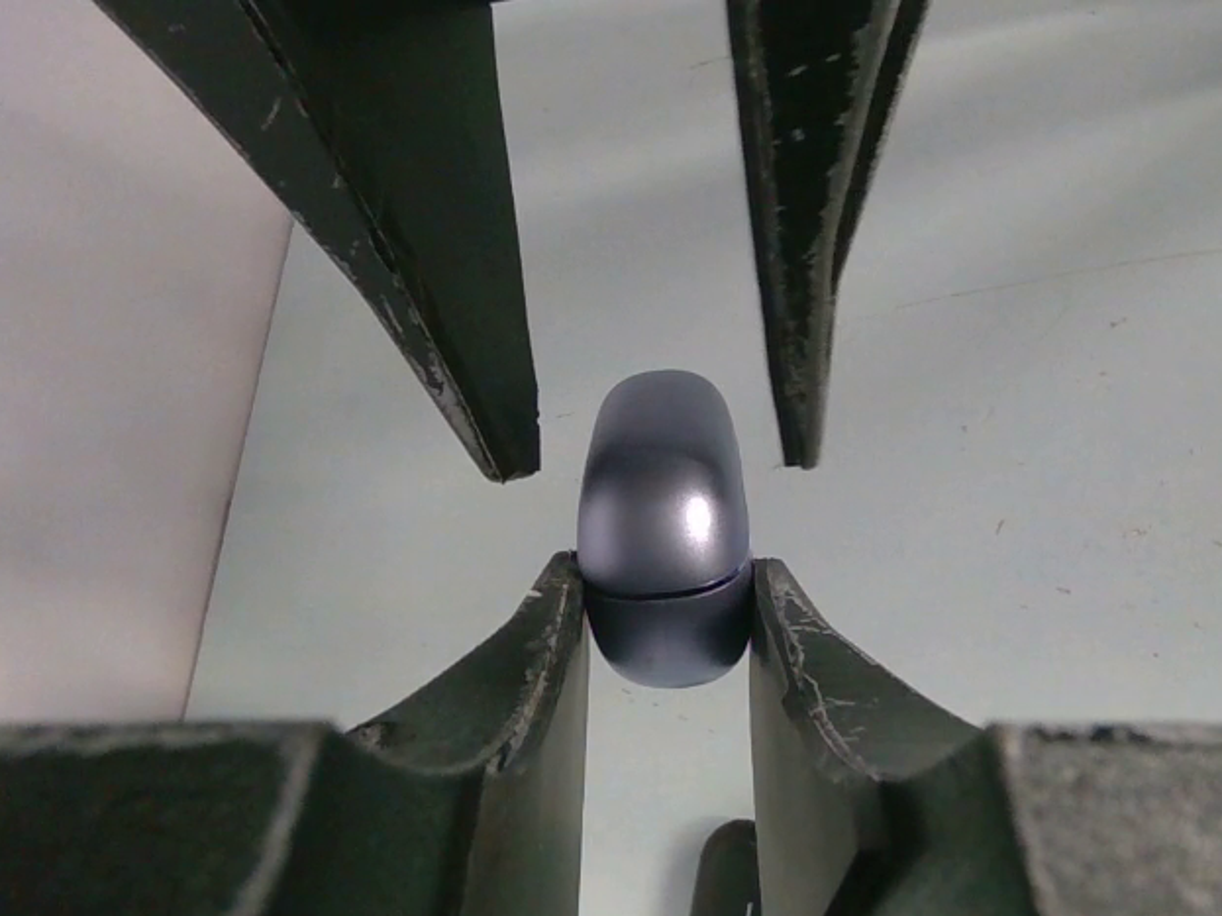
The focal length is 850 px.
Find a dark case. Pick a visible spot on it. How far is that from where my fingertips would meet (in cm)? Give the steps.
Where the fingertips would meet: at (681, 580), depth ≈ 14.9 cm
Dark case: at (663, 520), depth ≈ 12.6 cm
Ahead = object depth − fingertip depth = 12.6 − 14.9 = -2.3 cm
Right of the fingertips ≈ -0.2 cm
Down from the fingertips ≈ -1.2 cm
Distance = √(ahead² + right² + down²) = √((-2.3)² + (-0.2)² + (-1.2)²) = 2.6 cm
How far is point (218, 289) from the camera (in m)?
0.553
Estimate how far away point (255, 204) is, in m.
0.585
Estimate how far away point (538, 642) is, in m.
0.104
